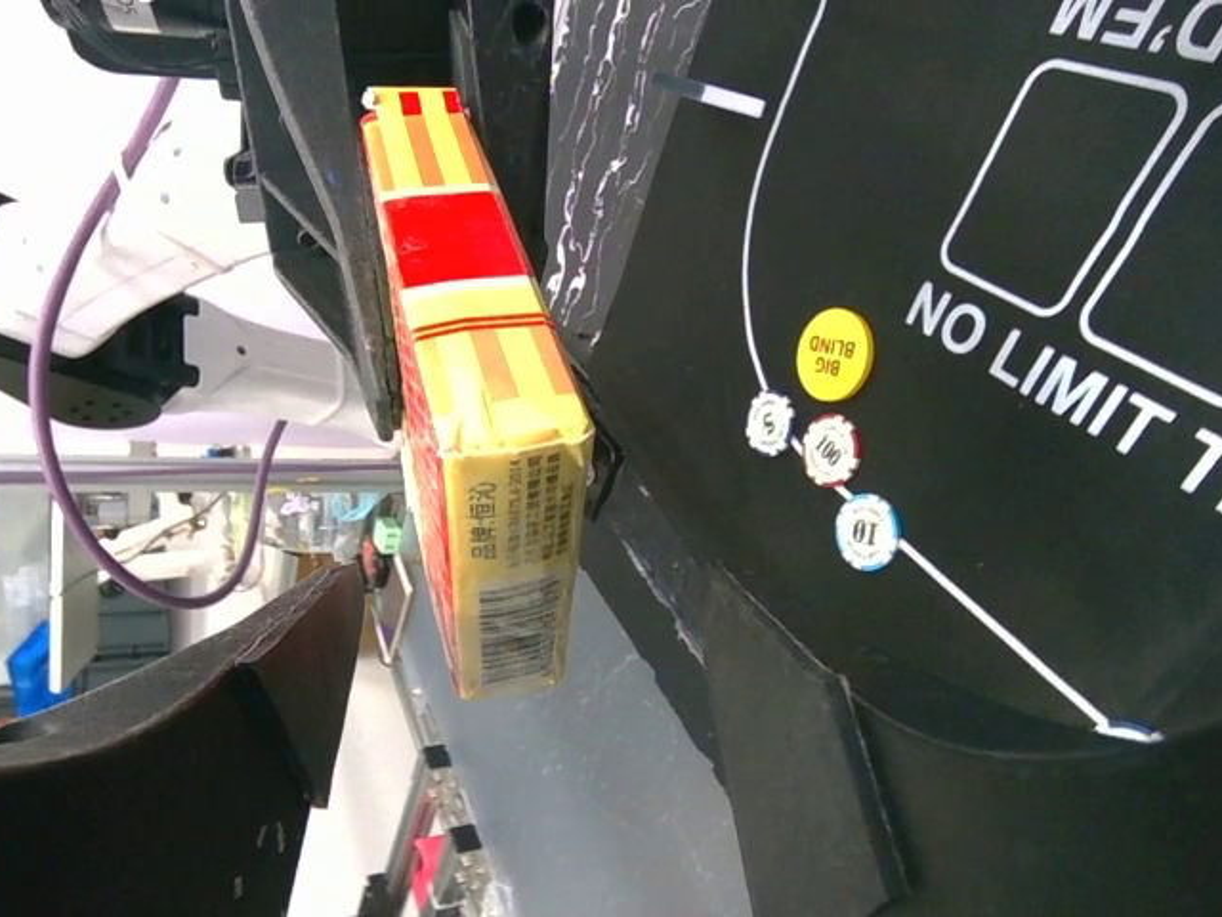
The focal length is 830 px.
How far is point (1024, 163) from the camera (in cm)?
36.0
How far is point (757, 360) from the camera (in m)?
0.510
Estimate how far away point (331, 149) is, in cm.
16.1
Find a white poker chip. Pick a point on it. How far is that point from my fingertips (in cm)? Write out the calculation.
Where the fingertips would meet: pixel (531, 573), depth ≈ 14.9 cm
White poker chip: pixel (869, 520), depth ≈ 43.0 cm
Forward = object depth − fingertip depth = 43.0 − 14.9 = 28.1 cm
Right of the fingertips ≈ 17.2 cm
Down from the fingertips ≈ 0.9 cm
Straight-line distance = √(forward² + right² + down²) = √(28.1² + 17.2² + 0.9²) = 33.0 cm
